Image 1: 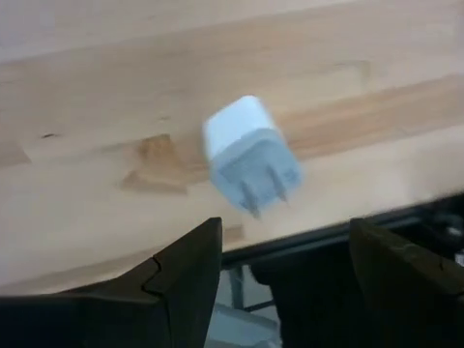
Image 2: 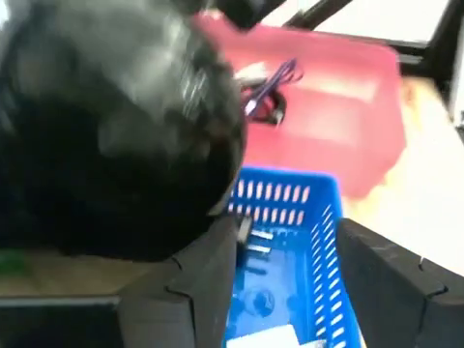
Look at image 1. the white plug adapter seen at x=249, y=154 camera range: 12.0 centimetres
